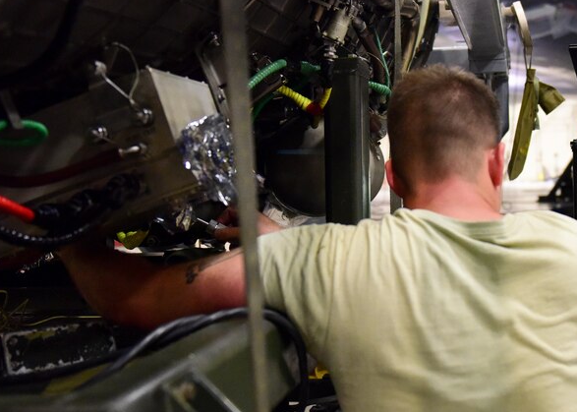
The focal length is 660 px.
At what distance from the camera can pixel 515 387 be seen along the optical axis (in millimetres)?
925

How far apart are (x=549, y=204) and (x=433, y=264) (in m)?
7.19

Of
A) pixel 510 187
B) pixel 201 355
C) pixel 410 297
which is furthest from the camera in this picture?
pixel 510 187

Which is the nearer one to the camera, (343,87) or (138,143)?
(138,143)

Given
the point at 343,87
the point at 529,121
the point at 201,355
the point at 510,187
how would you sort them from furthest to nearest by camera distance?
the point at 510,187 → the point at 529,121 → the point at 343,87 → the point at 201,355

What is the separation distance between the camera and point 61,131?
937mm

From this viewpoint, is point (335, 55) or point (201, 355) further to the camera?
point (335, 55)

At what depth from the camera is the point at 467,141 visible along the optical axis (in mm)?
1031

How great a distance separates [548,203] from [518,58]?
6.62ft

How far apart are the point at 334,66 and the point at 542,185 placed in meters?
9.80

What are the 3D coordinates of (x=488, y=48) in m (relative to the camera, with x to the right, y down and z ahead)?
(0.75, -0.59, 2.44)

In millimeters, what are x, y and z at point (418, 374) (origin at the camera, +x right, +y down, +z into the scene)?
(176, 227, 901)

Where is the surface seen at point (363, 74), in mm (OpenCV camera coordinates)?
(154, -272, 1357)

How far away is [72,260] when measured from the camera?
100 cm

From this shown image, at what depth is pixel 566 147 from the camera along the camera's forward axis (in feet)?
32.6

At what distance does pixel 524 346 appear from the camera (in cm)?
92

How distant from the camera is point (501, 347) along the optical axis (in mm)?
922

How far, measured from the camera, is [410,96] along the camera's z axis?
3.50 ft

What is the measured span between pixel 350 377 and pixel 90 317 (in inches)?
20.2

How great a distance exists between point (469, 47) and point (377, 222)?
167cm

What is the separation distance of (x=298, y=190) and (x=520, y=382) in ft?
2.92

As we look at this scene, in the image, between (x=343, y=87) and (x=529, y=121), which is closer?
(x=343, y=87)

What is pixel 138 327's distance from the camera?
3.22 feet
